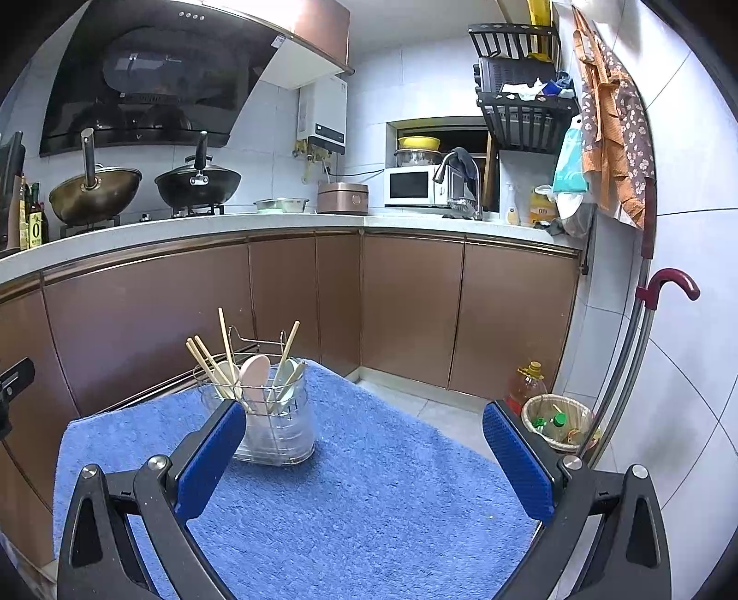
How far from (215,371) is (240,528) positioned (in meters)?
0.199

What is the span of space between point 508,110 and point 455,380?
1125 millimetres

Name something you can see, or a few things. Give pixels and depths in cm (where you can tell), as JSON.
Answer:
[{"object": "red-handled cane", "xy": [655, 291]}, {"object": "bin", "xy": [558, 425], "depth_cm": 55.8}, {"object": "towel", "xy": [369, 508], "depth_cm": 27.5}, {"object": "oil bottle", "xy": [528, 383], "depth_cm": 83.7}]

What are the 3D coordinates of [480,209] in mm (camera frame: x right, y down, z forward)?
(573, -548, 1243)

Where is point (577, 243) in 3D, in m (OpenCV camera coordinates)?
(0.707, -0.255, 0.723)

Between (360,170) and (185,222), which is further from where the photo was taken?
(360,170)

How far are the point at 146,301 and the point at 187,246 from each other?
0.158m

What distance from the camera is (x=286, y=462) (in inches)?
12.78

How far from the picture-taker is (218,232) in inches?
23.84

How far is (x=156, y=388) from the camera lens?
0.520 meters

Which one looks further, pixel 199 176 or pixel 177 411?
pixel 199 176

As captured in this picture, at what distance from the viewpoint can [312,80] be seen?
1117mm

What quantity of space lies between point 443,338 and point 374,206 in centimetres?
98.1

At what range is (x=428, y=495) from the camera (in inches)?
11.42

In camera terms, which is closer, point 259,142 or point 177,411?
point 177,411

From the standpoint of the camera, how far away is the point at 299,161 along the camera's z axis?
1445 millimetres

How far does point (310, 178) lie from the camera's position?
5.091ft

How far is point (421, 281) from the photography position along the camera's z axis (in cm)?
110.4
